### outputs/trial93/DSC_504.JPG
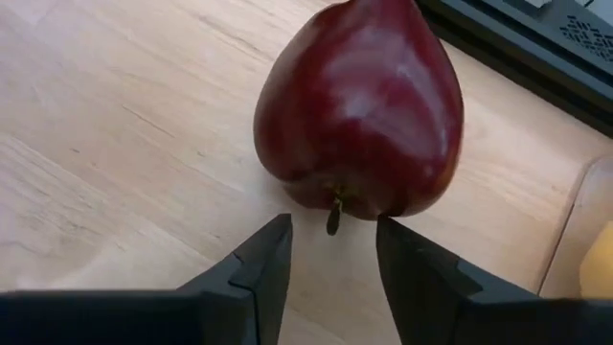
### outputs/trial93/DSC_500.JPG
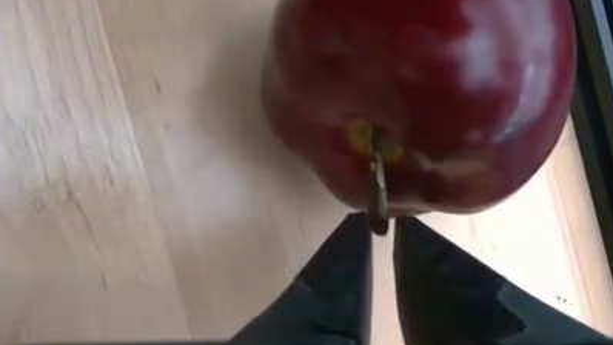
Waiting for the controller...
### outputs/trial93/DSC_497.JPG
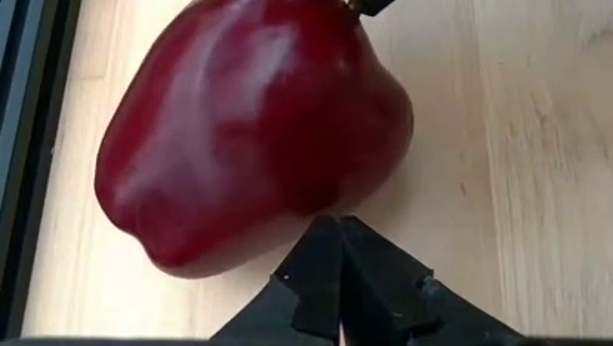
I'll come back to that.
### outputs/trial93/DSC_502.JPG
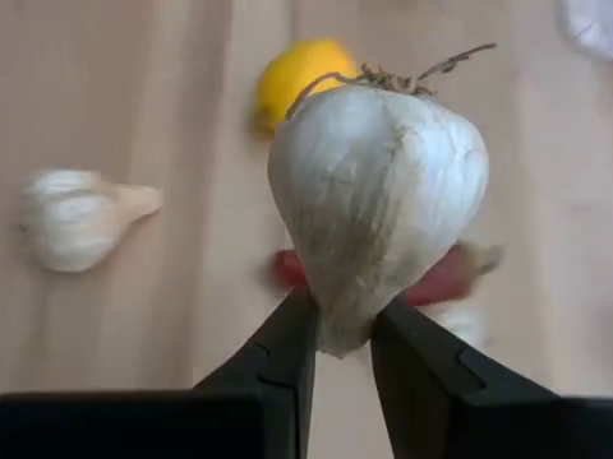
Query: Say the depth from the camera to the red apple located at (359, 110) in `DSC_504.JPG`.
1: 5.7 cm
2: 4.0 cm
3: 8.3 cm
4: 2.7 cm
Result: 3
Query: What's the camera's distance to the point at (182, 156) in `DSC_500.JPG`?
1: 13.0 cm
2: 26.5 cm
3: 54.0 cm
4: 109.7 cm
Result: 1
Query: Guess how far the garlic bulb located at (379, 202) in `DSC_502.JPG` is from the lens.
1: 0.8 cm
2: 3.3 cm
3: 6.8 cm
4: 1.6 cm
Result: 3
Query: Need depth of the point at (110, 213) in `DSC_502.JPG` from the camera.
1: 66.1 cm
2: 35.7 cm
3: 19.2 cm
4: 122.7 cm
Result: 3
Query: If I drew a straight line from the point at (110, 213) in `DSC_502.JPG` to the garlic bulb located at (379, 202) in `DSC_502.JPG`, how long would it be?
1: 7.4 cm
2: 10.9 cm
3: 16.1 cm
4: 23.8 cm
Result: 3
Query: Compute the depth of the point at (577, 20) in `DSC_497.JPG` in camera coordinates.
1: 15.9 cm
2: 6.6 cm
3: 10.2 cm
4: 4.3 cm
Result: 1
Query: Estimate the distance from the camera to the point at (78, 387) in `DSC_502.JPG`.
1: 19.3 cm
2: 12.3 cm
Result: 1
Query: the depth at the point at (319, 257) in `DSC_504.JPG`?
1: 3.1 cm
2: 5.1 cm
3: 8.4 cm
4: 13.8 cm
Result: 4
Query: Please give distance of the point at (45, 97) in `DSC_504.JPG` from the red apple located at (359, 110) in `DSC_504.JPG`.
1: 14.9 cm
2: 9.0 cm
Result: 1
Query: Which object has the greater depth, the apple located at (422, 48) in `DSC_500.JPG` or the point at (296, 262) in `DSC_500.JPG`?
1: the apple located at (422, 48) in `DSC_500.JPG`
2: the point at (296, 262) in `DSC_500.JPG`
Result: 2
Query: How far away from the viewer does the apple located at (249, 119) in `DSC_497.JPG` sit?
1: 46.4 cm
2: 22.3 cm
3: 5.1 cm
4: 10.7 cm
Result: 4
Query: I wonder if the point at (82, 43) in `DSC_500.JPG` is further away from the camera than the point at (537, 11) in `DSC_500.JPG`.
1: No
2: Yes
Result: 2
